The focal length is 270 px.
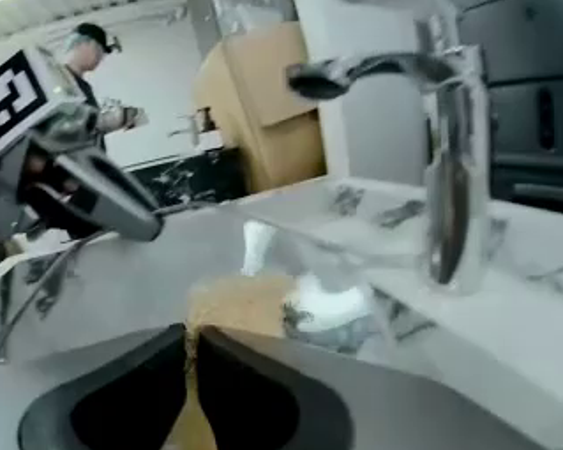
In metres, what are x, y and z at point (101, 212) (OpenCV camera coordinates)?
(-0.114, -0.006, 0.144)

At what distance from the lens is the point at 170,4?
2.451 metres

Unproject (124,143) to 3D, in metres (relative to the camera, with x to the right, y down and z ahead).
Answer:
(-1.966, -1.040, 2.871)

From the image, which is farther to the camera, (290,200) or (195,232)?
(290,200)

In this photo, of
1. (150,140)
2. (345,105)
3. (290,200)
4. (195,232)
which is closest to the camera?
(195,232)

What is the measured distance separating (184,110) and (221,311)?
11.670 feet

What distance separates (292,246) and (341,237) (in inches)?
2.29

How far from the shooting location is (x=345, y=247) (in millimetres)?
271

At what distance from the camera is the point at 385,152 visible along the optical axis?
0.767 m

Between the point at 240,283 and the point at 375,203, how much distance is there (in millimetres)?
216

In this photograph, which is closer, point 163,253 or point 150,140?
point 163,253

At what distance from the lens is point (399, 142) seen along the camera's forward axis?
785mm

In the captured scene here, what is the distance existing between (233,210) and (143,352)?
245mm

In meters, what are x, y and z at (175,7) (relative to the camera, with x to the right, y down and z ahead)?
(-1.155, -2.763, 2.524)

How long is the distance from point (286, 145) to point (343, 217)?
0.488 metres

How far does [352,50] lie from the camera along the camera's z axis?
2.100 ft

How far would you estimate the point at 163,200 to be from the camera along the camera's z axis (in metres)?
0.711

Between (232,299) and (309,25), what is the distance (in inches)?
30.49

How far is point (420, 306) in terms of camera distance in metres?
0.178

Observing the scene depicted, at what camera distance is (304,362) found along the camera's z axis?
3.27 inches

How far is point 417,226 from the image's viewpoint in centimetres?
25.5

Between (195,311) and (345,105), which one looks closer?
(195,311)

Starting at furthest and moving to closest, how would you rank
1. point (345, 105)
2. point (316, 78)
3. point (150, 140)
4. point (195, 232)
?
point (150, 140)
point (345, 105)
point (195, 232)
point (316, 78)
